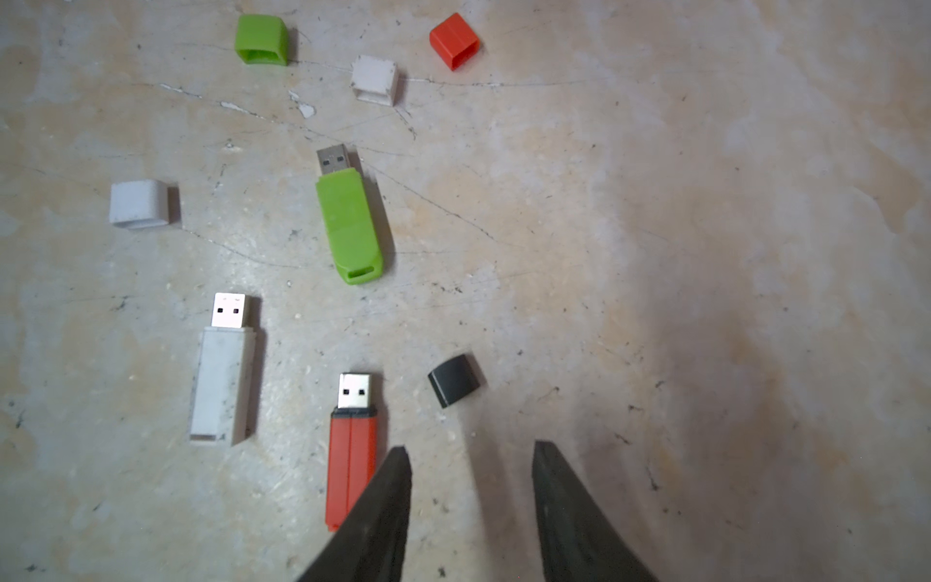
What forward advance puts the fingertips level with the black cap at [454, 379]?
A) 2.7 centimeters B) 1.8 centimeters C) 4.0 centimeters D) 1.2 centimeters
C
